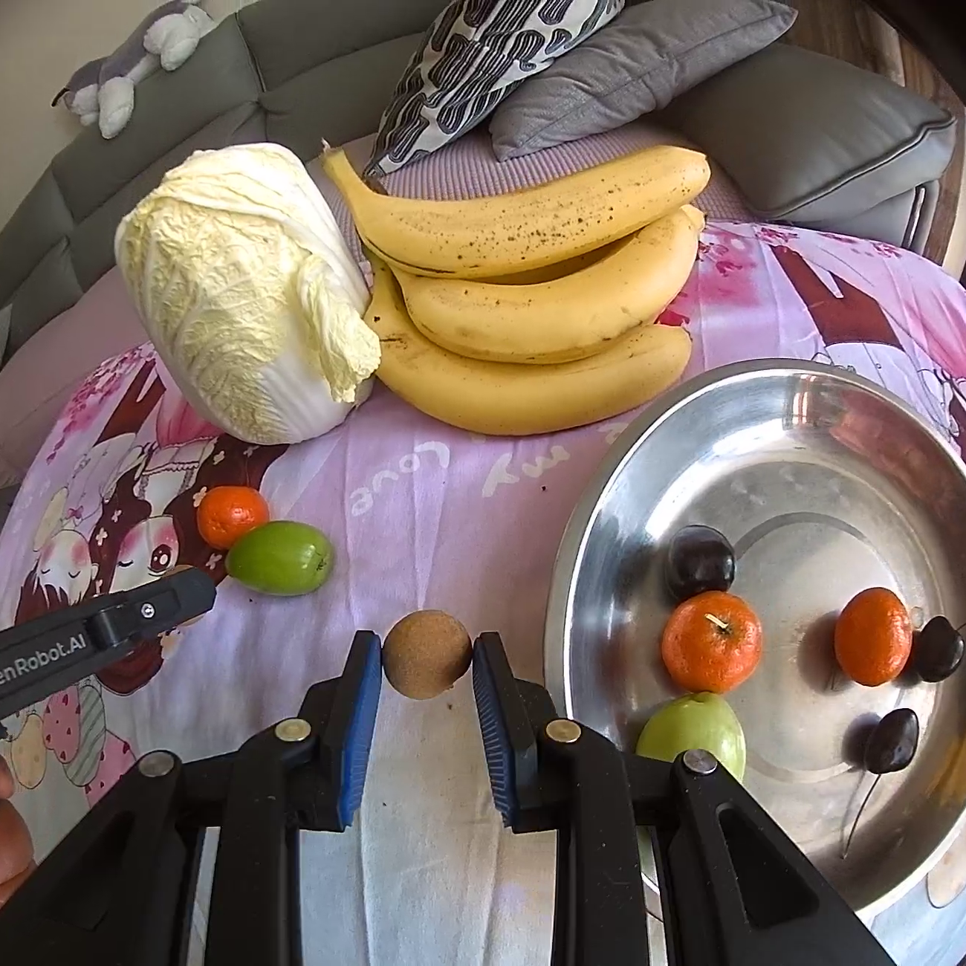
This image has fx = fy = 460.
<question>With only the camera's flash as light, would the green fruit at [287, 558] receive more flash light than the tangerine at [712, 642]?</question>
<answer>no</answer>
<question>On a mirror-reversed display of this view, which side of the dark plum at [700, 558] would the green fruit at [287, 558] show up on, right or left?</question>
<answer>right</answer>
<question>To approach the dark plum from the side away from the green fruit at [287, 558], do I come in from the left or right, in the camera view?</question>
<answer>right</answer>
